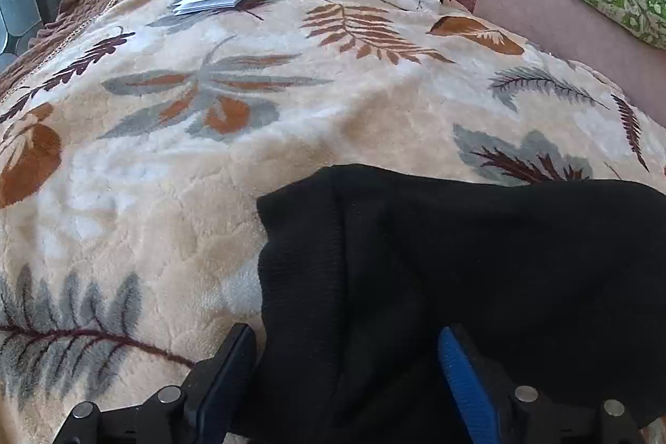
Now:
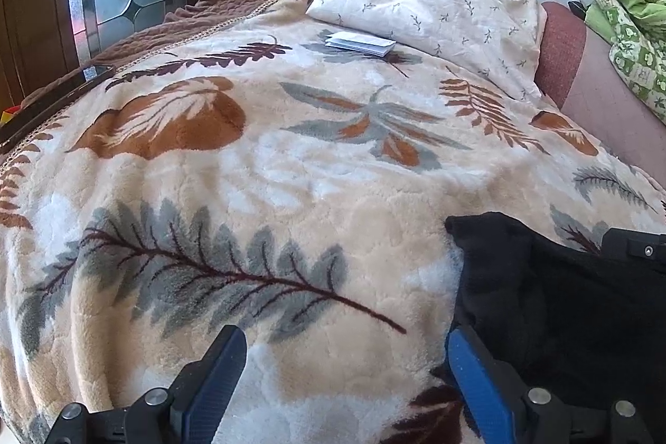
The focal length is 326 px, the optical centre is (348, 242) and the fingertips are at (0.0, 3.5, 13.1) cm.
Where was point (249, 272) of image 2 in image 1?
[62, 327]
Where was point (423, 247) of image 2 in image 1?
[226, 249]
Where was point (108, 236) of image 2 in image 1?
out of view
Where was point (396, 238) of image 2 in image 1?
[187, 248]
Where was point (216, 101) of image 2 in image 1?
[34, 136]
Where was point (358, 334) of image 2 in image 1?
[155, 384]
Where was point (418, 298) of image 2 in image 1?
[223, 325]
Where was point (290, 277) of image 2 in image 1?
[91, 326]
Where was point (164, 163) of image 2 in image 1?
out of view
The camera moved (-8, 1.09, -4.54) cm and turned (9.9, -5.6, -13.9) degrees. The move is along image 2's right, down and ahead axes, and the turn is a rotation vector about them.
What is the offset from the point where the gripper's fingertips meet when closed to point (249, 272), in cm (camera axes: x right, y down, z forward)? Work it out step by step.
Same point in image 1: (62, 327)
Lens distortion: too large to triangulate
Depth by eye ~ 15.3 cm
Right of the camera ~ -4.8 cm
Down from the camera ~ 1.4 cm
From the fingertips = (right, down, depth) - fingertips = (-4.8, 1.4, 15.3) - (0.0, 3.5, 13.1) = (-4.8, -2.1, 2.2) cm
Between the fingers? no
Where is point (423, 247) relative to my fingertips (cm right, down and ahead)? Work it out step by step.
Same point in image 1: (226, 249)
Lens distortion: small
Without the rotation = (226, 249) rotated by (-9.9, 5.6, 13.9) degrees = (255, 279)
Shift in x = 255 - 423 = -168 px
Pixels from centre = 255 - 348 = -93 px
Depth = (focal length * move right - pixels from centre * move ahead) / shift = (326 * (-8) - (-93) * (-4.54)) / (-168) = (-2608 - 422.22) / (-168) = -3030.22 / (-168) = 18.0 cm
Right of the camera ~ 4.3 cm
Down from the camera ~ 0.3 cm
From the fingertips = (right, down, depth) - fingertips = (4.3, 0.3, 18.0) - (0.0, 3.5, 13.1) = (4.3, -3.2, 4.9) cm
Between the fingers? no
